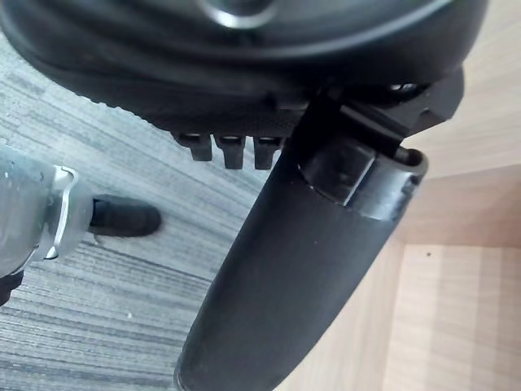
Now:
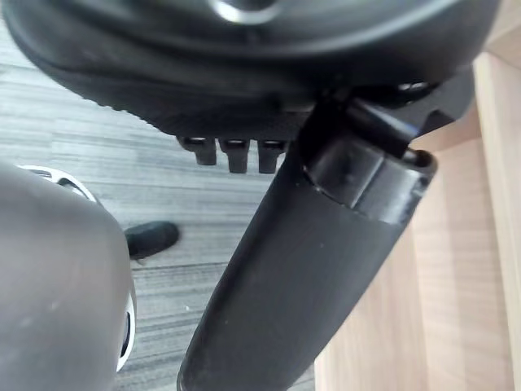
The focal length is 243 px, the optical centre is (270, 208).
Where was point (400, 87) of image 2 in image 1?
on the gripper
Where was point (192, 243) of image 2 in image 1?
[168, 240]
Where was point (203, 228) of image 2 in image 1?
[189, 228]
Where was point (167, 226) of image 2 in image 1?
[150, 209]
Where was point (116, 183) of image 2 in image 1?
[116, 139]
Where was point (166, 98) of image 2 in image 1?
on the gripper
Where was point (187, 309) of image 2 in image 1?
[129, 318]
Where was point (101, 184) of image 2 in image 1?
[98, 133]
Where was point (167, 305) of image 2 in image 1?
[106, 303]
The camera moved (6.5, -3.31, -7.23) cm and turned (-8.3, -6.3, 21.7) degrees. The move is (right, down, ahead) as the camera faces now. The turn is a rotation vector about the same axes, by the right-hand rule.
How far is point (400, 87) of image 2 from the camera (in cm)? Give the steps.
Match in image 1: it moves with the camera, so can't triangulate
Depth by eye ≈ 5.0 cm
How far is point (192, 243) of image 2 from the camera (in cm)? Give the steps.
Match in image 1: (168, 240)
Lens distortion: small
Without the rotation = (168, 240) rotated by (8.3, 6.3, -21.7) degrees = (211, 234)
Shift in x = 211 − 192 = 19 px
Pixels from centre = 211 − 270 = -59 px
Depth = (focal length × move right − pixels from centre × move ahead) ÷ shift = (243 × 6.5 − (-59) × (-7.23)) ÷ 19 = (1579.5 − 426.57) ÷ 19 = 1152.93 ÷ 19 = 60.7 cm
